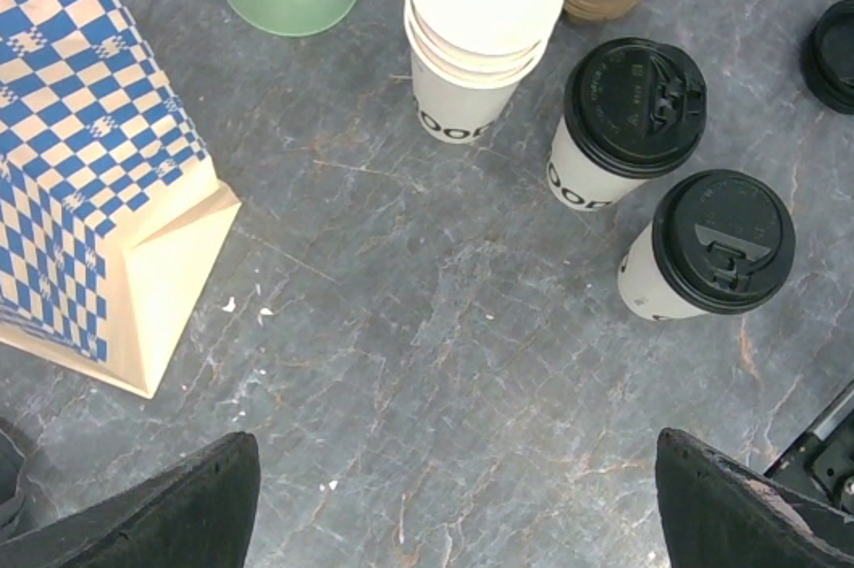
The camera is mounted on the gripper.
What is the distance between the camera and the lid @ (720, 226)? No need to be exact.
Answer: Looks like 41 cm.
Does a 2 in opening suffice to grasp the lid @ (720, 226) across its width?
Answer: no
